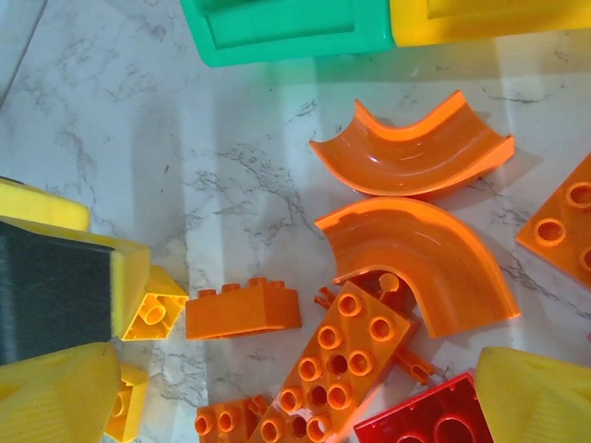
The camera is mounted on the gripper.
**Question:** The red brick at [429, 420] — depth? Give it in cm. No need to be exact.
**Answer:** Around 13 cm.

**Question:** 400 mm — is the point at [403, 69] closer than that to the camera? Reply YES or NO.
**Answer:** YES.

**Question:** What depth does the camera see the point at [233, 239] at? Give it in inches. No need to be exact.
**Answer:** Around 9 in.

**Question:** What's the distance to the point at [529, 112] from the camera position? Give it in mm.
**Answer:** Around 150 mm.

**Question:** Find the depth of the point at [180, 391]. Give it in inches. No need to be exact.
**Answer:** Around 8 in.

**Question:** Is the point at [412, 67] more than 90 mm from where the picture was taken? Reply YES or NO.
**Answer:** YES.

